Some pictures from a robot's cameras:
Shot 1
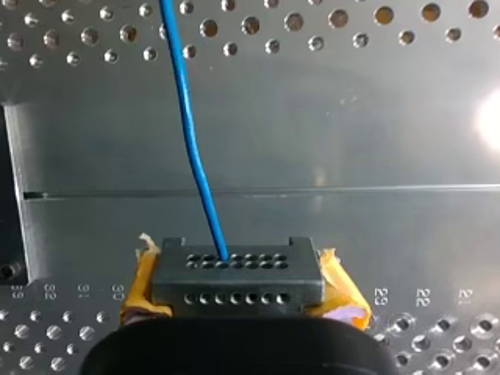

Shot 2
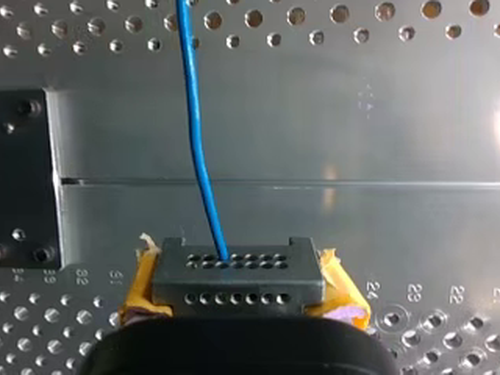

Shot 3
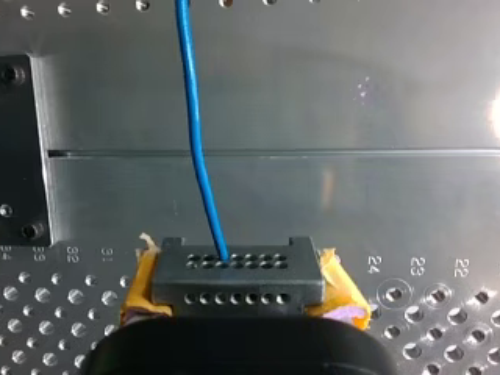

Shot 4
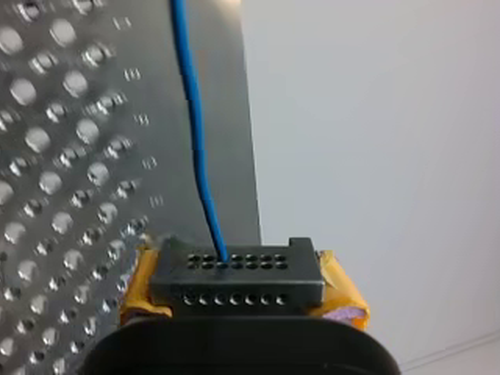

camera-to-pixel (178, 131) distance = 21.0 centimetres
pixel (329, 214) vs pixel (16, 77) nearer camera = Pixel (16, 77)
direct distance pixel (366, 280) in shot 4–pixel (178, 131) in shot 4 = 105.2 centimetres
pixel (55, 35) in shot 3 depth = 23.2 centimetres
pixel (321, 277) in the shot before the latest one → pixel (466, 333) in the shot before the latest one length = 15.6 centimetres
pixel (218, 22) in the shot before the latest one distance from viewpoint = 22.2 centimetres
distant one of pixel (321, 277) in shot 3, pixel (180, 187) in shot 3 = Pixel (180, 187) in shot 3
